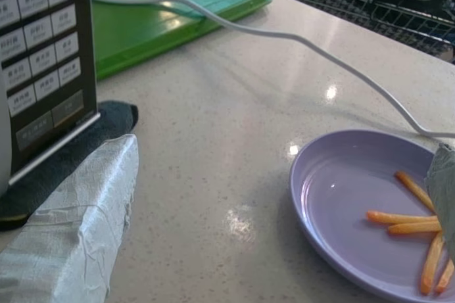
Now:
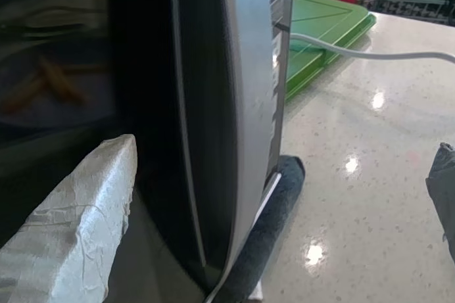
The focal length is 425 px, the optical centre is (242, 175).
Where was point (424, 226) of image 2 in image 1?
[229, 181]
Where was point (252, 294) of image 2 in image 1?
[45, 213]
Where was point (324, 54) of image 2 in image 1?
[202, 22]
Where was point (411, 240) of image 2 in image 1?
[211, 191]
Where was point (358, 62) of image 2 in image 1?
[240, 35]
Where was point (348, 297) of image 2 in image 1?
[131, 227]
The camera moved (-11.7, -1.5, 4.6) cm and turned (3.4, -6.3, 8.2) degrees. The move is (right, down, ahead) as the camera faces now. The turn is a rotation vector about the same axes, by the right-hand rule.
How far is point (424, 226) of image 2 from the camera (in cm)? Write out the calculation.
Match in image 1: (229, 181)
Lens distortion: small
With the camera's turn undone = (229, 181) rotated by (-3.4, 6.3, -8.2) degrees = (278, 205)
Disparity in x = 278 − 424 = -146 px
Pixels from centre = 278 − 242 = 36 px
Depth = (focal length × move right − pixels from centre × move ahead) / disparity = (425 × (-11.7) − 36 × 4.6) / (-146) = (-4972.5 − 165.6) / (-146) = -5138.1 / (-146) = 35.2 cm
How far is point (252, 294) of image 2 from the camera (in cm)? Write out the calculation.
Match in image 1: (45, 213)
Lens distortion: small
With the camera's turn undone = (45, 213) rotated by (-3.4, 6.3, -8.2) degrees = (106, 260)
Disparity in x = 106 − 252 = -146 px
Pixels from centre = 106 − 242 = -136 px
Depth = (focal length × move right − pixels from centre × move ahead) / disparity = (425 × (-11.7) − (-136) × 4.6) / (-146) = (-4972.5 − (-625.6)) / (-146) = -4346.9 / (-146) = 29.8 cm
